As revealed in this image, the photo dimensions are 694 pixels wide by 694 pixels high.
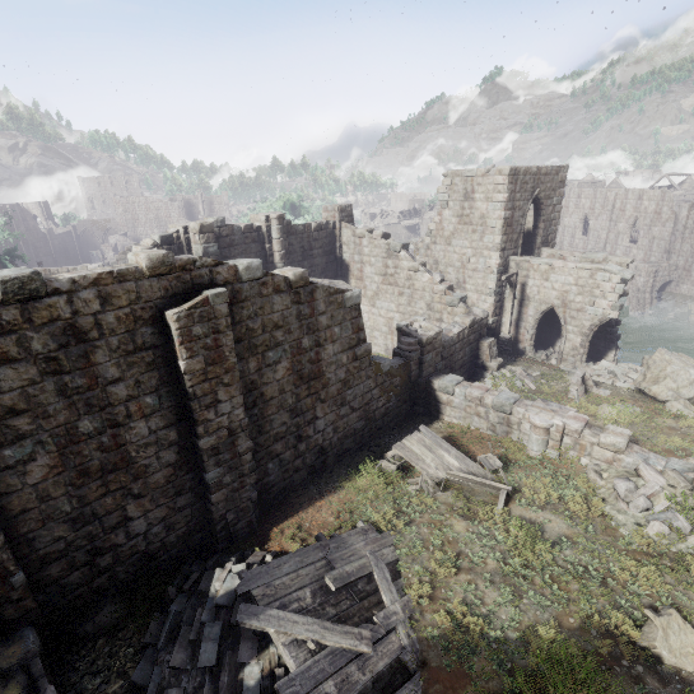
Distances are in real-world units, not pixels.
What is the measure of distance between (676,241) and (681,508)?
42379mm

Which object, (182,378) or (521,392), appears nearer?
(182,378)

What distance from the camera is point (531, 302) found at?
2296cm

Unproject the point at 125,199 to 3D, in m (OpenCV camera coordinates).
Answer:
(-40.65, -26.82, 76.24)

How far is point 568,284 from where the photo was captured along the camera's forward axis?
21146 millimetres

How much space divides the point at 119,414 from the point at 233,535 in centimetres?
466

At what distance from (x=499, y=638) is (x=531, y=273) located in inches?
752

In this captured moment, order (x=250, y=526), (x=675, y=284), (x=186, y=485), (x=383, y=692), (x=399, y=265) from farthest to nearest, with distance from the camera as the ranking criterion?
(x=675, y=284) → (x=399, y=265) → (x=250, y=526) → (x=186, y=485) → (x=383, y=692)

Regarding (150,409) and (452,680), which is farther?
(150,409)

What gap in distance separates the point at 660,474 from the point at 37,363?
15070 mm

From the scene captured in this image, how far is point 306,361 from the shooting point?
11.8 meters

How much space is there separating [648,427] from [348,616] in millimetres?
13229

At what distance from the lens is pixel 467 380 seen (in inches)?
782

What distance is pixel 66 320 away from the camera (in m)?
7.28

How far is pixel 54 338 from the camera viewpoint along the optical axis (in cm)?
720

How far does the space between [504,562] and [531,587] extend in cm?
81

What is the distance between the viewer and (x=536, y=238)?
81.1ft

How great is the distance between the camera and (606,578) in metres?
8.89

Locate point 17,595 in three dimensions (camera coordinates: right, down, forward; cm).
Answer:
(-619, 467, 734)

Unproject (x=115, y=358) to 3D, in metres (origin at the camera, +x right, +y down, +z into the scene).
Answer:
(-4.57, 0.25, 8.01)

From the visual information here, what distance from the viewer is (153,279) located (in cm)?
823

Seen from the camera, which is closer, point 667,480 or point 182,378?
point 182,378

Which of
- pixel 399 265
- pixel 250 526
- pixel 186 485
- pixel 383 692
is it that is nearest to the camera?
pixel 383 692
